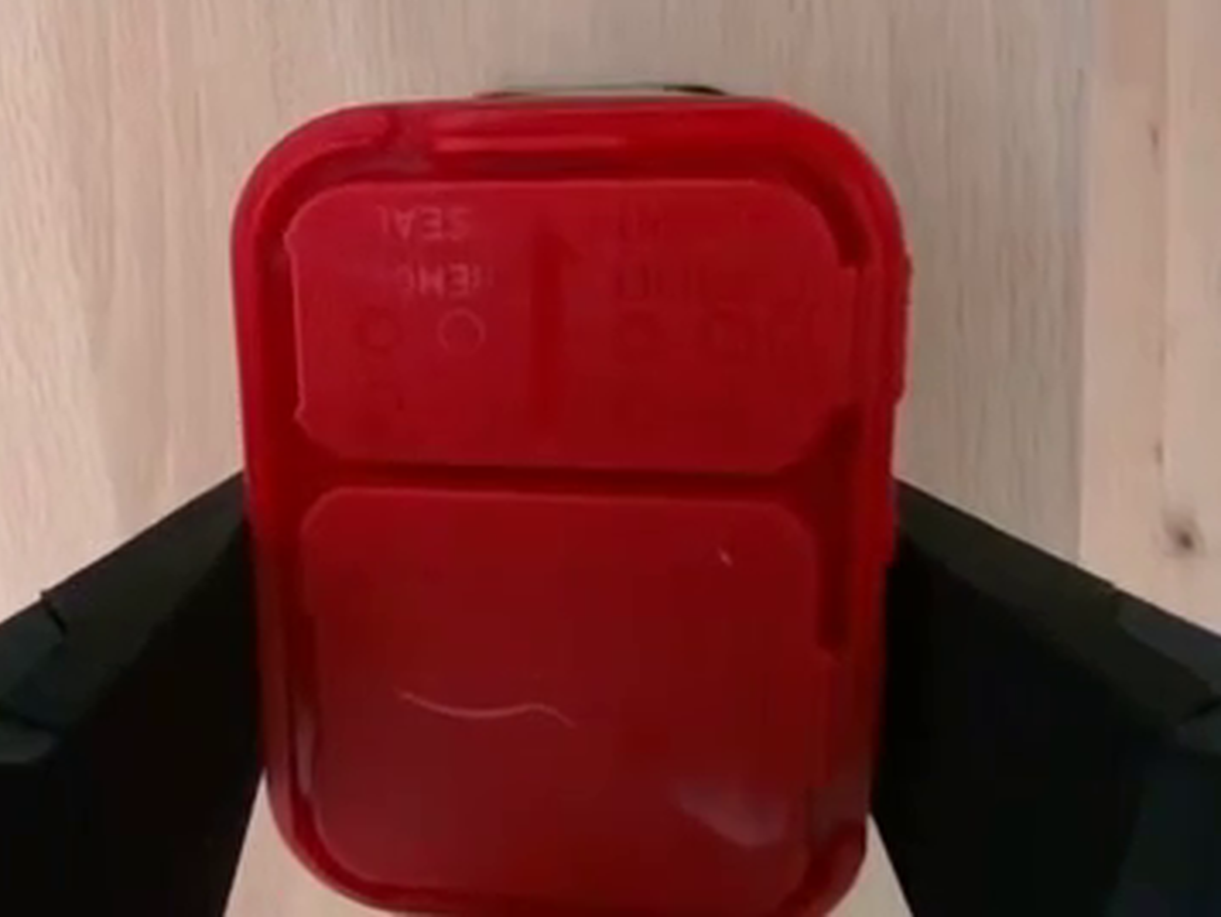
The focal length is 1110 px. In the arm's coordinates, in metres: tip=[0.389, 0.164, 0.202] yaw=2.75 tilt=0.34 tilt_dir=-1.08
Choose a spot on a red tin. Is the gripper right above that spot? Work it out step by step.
Red tin: at (569, 508)
Going straight down, the gripper lands at: (559, 505)
Gap right in the picture: about 0.006 m
Gap up in the picture: about 0.009 m
Picture right, in the arm's axes = (cos(yaw), sin(yaw)) = (cos(2.75), sin(2.75)) = (-0.924, 0.382)
Picture up, in the arm's axes = (-sin(yaw), cos(yaw)) = (-0.382, -0.924)
Move = gap right * picture right + gap up * picture up = 0.006 * (-0.924, 0.382) + 0.009 * (-0.382, -0.924) = (-0.009, -0.006) m
Goal = tip + move = (0.389, 0.164) + (-0.009, -0.006) = (0.380, 0.158) m
Distance to move = sqrt((-0.009)^2 + (-0.006)^2) = 0.011 m
Lined up (within 0.02 m)? 0.011 < 0.02, so yes
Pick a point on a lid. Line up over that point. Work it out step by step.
Lid: at (282, 610)
Going straight down, the gripper lands at: (559, 505)
Gap right in the picture: about -0.016 m
Gap up in the picture: about 0.000 m
Picture right, in the arm's axes = (cos(yaw), sin(yaw)) = (cos(2.75), sin(2.75)) = (-0.924, 0.382)
Picture up, in the arm's axes = (-sin(yaw), cos(yaw)) = (-0.382, -0.924)
Move = gap right * picture right + gap up * picture up = -0.016 * (-0.924, 0.382) + 0.000 * (-0.382, -0.924) = (0.015, -0.006) m
Goal = tip + move = (0.389, 0.164) + (0.015, -0.006) = (0.404, 0.158) m
Distance to move = sqrt(0.015^2 + (-0.006)^2) = 0.016 m
Lined up to begin with (within 0.02 m)? 0.016 < 0.02, so yes
